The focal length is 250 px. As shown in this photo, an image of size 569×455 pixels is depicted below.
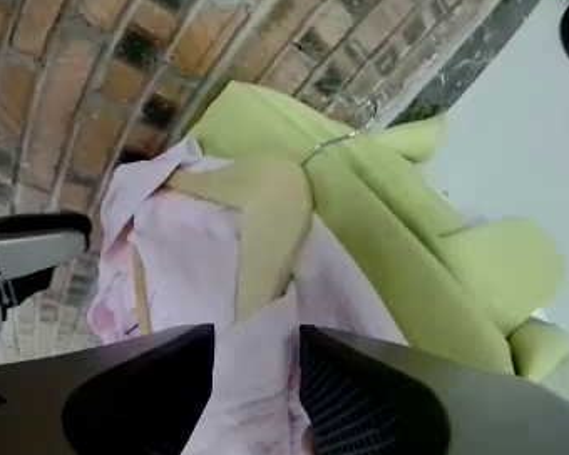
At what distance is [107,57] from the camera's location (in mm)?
223

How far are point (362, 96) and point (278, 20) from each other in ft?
0.729

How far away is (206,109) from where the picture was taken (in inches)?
13.36

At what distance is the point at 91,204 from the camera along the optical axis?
368mm

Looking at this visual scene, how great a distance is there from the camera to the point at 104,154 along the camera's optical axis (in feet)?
1.040

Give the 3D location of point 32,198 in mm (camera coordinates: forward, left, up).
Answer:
(300, 422, 39)

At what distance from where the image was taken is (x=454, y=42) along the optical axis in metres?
0.413

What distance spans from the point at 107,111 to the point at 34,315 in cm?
69.4

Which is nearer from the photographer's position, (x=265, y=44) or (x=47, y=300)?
(x=265, y=44)

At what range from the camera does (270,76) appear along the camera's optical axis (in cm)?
33.9

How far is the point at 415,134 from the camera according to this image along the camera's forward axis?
50.1cm

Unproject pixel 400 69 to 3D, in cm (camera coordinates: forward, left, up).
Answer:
(42.1, -23.7, 30.0)

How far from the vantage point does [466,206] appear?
48.0cm

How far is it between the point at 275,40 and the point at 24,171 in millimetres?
439

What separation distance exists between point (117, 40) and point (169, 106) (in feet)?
0.377

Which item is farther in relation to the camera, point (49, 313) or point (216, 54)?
point (49, 313)

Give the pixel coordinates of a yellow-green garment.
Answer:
(395, 209)
